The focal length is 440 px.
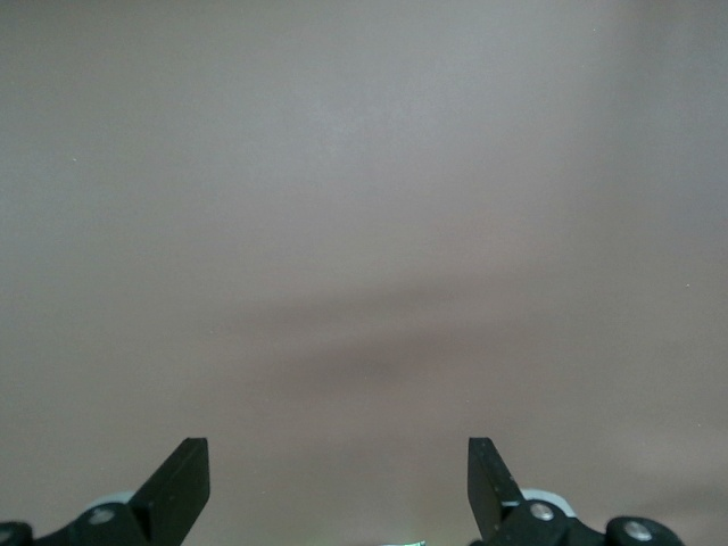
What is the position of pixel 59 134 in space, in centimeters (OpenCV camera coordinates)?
(-39.7, -18.5, 56.3)

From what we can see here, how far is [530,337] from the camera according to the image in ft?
2.054

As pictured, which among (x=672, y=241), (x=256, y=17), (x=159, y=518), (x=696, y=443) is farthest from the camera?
(x=696, y=443)

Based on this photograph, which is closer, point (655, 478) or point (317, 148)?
point (317, 148)

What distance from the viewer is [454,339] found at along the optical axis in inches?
24.61

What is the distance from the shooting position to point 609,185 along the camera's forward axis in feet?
1.927

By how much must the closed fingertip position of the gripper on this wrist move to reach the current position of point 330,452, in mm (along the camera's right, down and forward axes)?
(-45, 197, 491)

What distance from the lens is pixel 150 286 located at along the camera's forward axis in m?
0.603

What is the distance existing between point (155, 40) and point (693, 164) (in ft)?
2.346

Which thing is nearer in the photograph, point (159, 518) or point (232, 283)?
point (159, 518)

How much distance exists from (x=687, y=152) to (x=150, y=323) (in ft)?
2.508

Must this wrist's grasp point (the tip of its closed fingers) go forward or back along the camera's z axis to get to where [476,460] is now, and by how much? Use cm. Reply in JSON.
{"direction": "back", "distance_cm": 2.1}

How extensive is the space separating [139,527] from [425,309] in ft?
1.739

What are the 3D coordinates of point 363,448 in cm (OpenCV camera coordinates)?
(-0.6, 25.4, 65.5)

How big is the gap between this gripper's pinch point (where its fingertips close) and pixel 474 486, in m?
0.051

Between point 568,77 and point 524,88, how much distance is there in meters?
0.057

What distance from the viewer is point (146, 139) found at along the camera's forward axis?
1.857ft

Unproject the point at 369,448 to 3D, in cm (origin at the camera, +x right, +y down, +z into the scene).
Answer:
(0.2, 25.4, 65.5)

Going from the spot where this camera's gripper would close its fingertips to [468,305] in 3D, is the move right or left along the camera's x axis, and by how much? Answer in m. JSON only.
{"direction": "right", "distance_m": 0.151}

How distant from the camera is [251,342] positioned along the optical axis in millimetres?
621

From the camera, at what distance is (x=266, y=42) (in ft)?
1.792

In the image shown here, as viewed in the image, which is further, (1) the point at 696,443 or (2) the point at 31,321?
(1) the point at 696,443

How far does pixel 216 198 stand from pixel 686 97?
2.058 feet

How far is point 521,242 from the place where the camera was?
0.600 m

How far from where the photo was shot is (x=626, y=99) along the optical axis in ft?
1.859

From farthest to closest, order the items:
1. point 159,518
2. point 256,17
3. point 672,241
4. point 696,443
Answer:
point 696,443 → point 672,241 → point 256,17 → point 159,518

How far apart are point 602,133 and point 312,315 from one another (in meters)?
0.457
